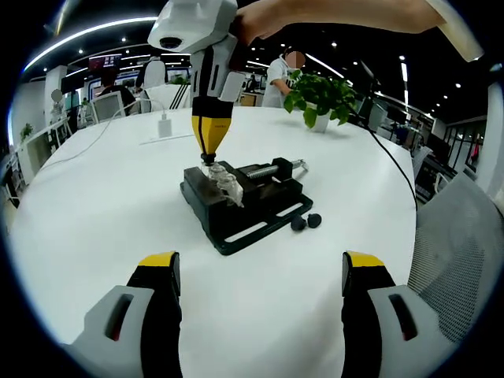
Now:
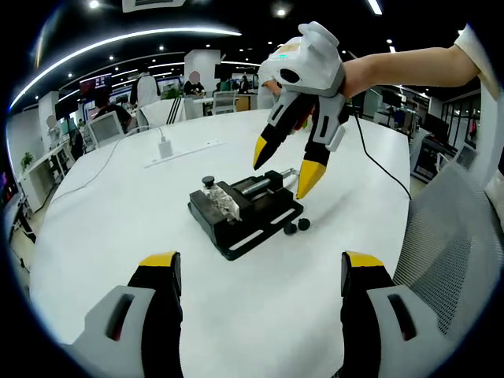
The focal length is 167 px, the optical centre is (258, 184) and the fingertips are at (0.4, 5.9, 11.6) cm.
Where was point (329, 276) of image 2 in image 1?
[332, 275]
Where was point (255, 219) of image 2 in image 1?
[258, 208]
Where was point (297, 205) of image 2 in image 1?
[306, 199]
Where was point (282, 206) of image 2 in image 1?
[289, 198]
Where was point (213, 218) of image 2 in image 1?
[210, 199]
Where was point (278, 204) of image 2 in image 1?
[286, 193]
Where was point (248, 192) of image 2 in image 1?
[253, 176]
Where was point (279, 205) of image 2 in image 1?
[286, 196]
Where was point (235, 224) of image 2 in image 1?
[235, 210]
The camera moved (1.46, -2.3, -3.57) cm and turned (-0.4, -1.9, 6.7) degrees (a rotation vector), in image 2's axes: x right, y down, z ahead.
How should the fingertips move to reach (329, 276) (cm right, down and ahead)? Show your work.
In image 1: (332, 275)
Lens distortion: too large to triangulate
Depth by eye ≈ 16.7 cm
Right of the camera ≈ 8.7 cm
Down from the camera ≈ 11.2 cm
Offset = (right, down, depth) − fingertips = (8.7, 11.2, 16.7) − (0.4, 5.9, 11.6) = (8.3, 5.3, 5.1) cm
Between the fingers? no
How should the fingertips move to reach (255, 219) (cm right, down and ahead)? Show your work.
In image 1: (258, 208)
Lens distortion: small
Corrected for the turn = (258, 208) rotated by (0.4, 1.9, -6.7) degrees = (266, 206)
Disparity in y = 206 − 219 = -13 px
Pixels from centre = 206 − 184 = 22 px
Depth = (focal length × move down − pixels from centre × move ahead) / disparity = (167 × (-2.3) − 22 × (-3.57)) / (-13) = (-384.1 − (-78.54)) / (-13) = -305.56 / (-13) = 23.5 cm
Right of the camera = (x − centre x) × depth / focal length = (255 − 258) × 23.5 / 167 = -0.4 cm
Down from the camera = (y − centre y) × depth / focal length = (219 − 184) × 23.5 / 167 = 4.9 cm
Offset = (right, down, depth) − fingertips = (-0.4, 4.9, 23.5) − (0.4, 5.9, 11.6) = (-0.8, -1.0, 11.9) cm
Between the fingers? no
